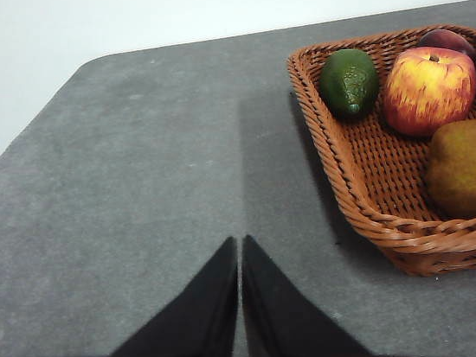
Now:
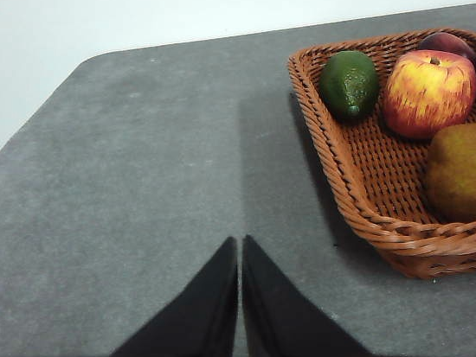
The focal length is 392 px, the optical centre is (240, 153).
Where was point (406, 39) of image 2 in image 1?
[405, 36]
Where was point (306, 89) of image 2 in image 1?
[306, 88]
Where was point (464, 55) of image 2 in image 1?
[463, 52]
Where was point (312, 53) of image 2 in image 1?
[312, 52]
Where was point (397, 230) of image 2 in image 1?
[398, 228]
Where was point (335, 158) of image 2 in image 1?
[335, 157]
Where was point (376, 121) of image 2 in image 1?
[376, 119]
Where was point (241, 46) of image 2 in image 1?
[241, 46]
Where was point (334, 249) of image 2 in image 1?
[336, 247]
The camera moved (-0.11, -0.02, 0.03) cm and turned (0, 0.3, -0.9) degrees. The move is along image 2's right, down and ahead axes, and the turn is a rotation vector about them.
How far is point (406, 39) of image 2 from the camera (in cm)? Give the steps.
In image 1: (405, 36)
Lens distortion: small
Corrected for the turn = (405, 36) rotated by (0, -0.3, 0.9) degrees = (404, 39)
Shift in x = 404 − 406 = -2 px, too small to triangulate
Depth ≈ 41.8 cm
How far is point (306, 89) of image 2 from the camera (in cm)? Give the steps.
In image 1: (306, 88)
Lens distortion: small
Corrected for the turn = (306, 88) rotated by (0, -0.3, 0.9) degrees = (305, 89)
Shift in x = 305 − 306 = -1 px, too small to triangulate
Depth ≈ 34.1 cm
